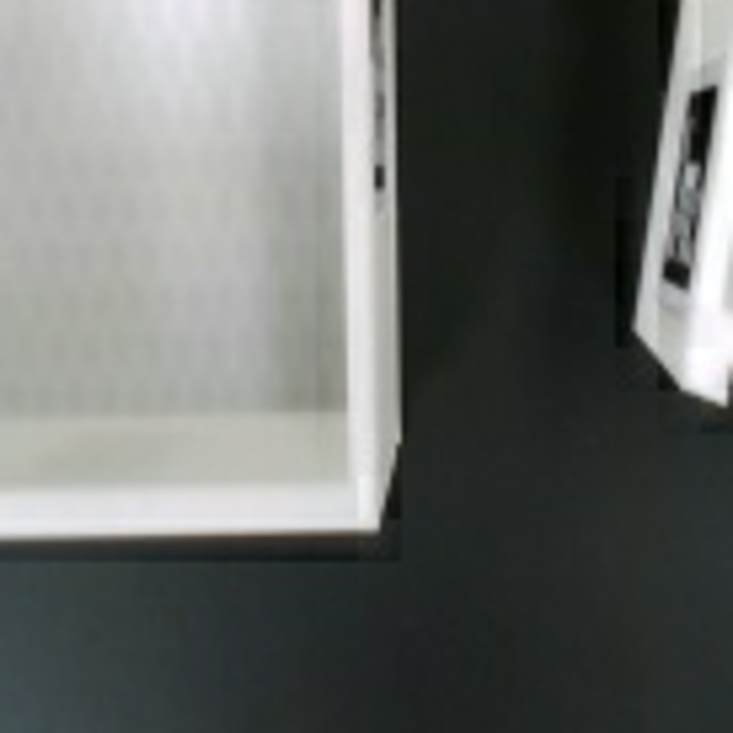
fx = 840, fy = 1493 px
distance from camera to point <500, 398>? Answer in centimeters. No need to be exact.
That's 18 centimeters.

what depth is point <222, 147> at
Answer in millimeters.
183 millimeters, roughly.

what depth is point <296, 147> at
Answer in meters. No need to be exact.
Approximately 0.18 meters.

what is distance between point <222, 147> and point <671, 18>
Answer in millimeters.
It's about 95 millimeters.

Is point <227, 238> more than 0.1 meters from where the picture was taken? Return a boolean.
True

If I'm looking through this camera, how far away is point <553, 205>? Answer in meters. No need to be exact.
The camera is 0.18 meters from point <553, 205>.

